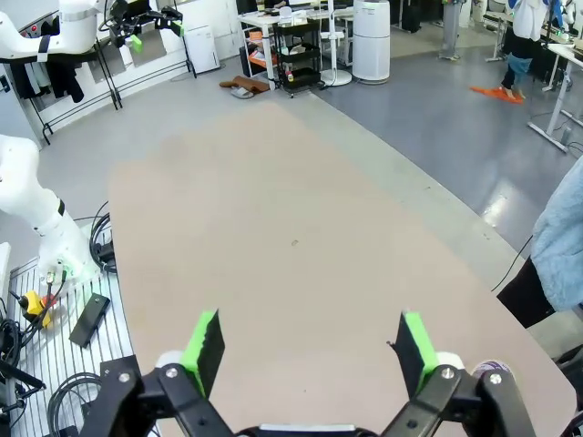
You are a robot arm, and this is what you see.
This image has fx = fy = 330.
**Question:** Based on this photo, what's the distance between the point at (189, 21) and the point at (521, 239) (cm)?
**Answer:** 414cm

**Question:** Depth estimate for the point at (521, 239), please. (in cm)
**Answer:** 160cm

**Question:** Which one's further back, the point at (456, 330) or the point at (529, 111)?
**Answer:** the point at (529, 111)

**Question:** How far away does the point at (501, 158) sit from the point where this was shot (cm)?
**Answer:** 211cm

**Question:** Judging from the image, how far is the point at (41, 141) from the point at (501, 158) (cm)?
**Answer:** 479cm

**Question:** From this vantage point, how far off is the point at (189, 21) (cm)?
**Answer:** 336cm

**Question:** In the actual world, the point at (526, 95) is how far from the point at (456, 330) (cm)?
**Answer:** 387cm

